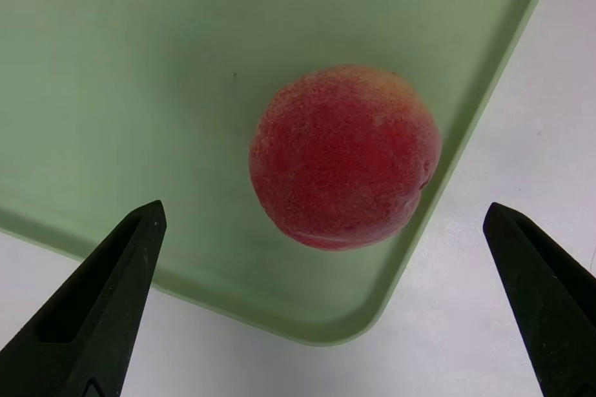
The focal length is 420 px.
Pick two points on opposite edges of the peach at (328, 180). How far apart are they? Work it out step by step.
True size ≈ 6.8 cm
Edge pixels: (297, 241), (386, 71)
Size in pixels = √((386 - 297)² + (241 - 71)²) = 192 px
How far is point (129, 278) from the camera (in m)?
0.092
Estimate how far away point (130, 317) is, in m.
0.094
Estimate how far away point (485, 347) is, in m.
0.227
